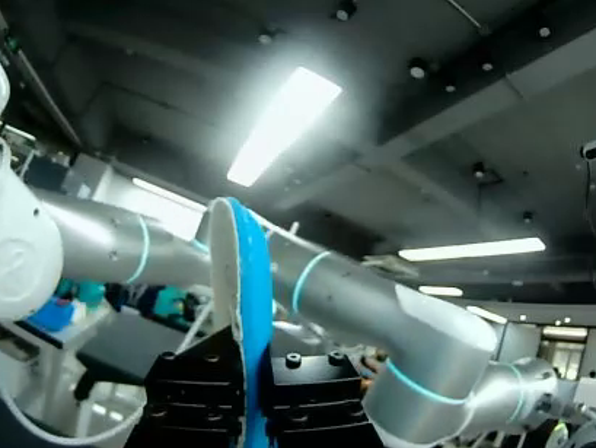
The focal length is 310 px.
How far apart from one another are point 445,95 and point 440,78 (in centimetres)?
16.4

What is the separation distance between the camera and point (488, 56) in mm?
1395

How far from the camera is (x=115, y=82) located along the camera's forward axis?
2.85 metres

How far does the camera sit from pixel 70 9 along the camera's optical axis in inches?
70.27

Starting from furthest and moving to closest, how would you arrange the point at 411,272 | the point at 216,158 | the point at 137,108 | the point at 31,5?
1. the point at 411,272
2. the point at 216,158
3. the point at 137,108
4. the point at 31,5

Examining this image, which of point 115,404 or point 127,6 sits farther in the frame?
point 127,6

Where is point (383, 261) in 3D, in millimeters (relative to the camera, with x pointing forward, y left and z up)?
(4689, -1356, -589)

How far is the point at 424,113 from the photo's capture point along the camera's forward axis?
1988 millimetres

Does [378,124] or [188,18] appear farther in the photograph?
[378,124]

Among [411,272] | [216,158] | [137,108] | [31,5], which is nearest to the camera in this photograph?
[31,5]

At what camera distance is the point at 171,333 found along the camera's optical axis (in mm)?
2210

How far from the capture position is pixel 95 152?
3752 mm

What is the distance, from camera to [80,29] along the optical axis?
80.60 inches

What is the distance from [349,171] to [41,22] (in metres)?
3.51

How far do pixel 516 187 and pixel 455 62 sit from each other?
1.77m

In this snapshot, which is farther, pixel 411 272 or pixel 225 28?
pixel 411 272

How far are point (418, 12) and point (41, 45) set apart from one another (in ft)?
11.49

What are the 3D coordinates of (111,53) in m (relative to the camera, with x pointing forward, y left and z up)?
(2.388, 1.858, 1.781)

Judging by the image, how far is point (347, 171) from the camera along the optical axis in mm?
3001

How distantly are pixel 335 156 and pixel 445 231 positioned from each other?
1.93 meters

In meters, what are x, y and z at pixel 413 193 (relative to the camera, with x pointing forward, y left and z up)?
(3.315, -1.311, 0.334)

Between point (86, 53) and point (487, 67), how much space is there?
3701 mm

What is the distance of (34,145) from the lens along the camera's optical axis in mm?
3129
